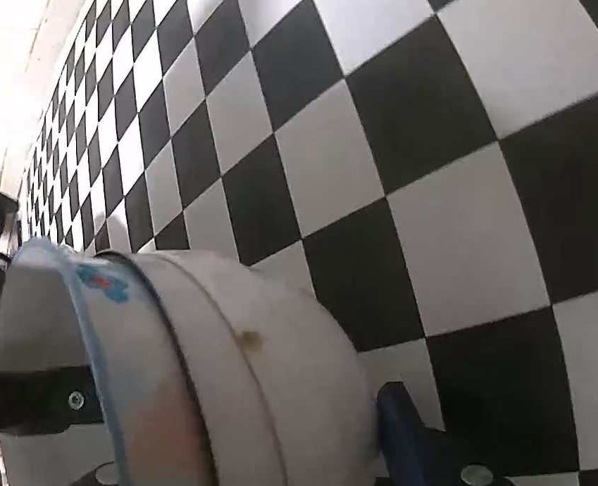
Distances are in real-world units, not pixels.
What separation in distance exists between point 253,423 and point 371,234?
69mm

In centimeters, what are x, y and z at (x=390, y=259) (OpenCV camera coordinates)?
(2.7, 0.5, 12.6)

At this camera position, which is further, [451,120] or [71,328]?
[71,328]

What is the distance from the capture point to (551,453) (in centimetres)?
8.9

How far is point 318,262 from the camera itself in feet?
0.488

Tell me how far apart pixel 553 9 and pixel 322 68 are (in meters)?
0.081

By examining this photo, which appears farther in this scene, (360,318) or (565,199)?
(360,318)

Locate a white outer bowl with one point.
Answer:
[295, 402]

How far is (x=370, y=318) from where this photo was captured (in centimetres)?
13.2

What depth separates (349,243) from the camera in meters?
0.138

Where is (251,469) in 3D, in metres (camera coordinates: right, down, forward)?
(-0.010, 0.045, 0.079)

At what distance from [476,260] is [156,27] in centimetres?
25.3

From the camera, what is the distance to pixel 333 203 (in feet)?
0.467

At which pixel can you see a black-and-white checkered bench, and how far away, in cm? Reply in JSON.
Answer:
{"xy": [577, 120], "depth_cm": 8.6}

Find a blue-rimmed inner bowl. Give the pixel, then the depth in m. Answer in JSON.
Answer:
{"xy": [147, 437], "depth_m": 0.068}

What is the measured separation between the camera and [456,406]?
0.111m

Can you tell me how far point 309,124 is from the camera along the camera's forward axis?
0.150 metres

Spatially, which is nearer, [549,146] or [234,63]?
[549,146]

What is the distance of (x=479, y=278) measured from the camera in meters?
0.105

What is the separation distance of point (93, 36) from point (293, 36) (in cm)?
33.3
